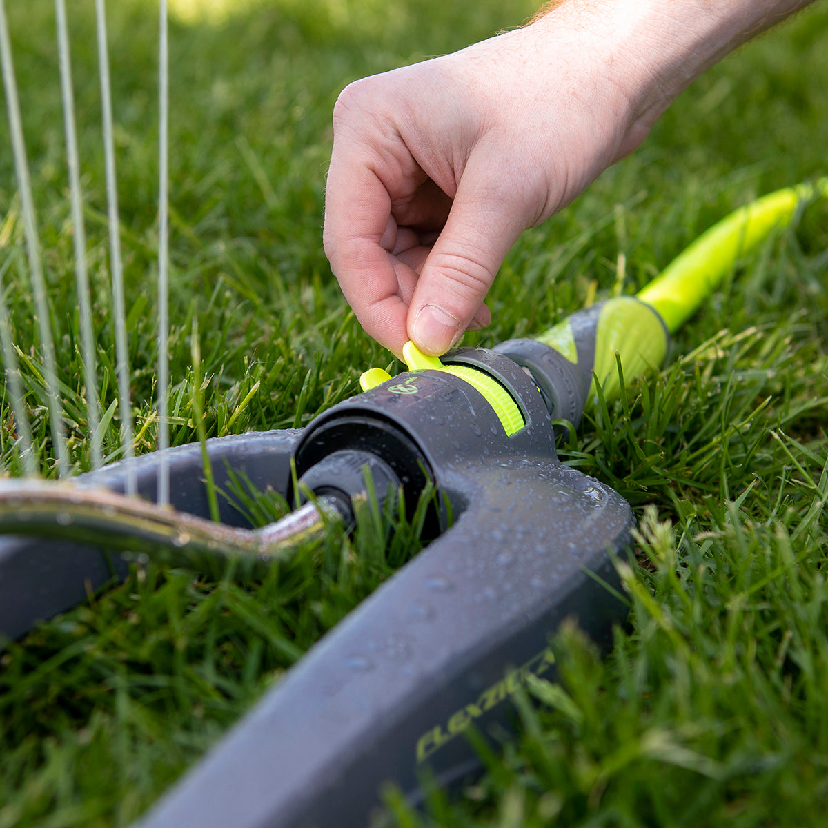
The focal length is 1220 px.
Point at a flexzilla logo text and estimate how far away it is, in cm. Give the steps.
Pixel: (481, 704)
Edges: (417, 753), (552, 653)
Apparent size = √((552 − 417)² + (753 − 653)²) = 168 px
True size ≈ 4.3 cm
Depth = focal length × true size ÷ apparent size = 1220 × 4.3 ÷ 168 = 31.2 cm
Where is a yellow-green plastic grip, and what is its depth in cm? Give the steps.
Pixel: (626, 343)
Edges: (593, 403), (643, 302)
Apparent size = √((643 − 593)² + (403 − 302)²) = 113 px
True size ≈ 4.3 cm
Depth = focal length × true size ÷ apparent size = 1220 × 4.3 ÷ 113 = 46.4 cm
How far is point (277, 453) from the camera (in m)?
0.367
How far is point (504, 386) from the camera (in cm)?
38.4
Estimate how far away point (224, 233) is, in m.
0.597
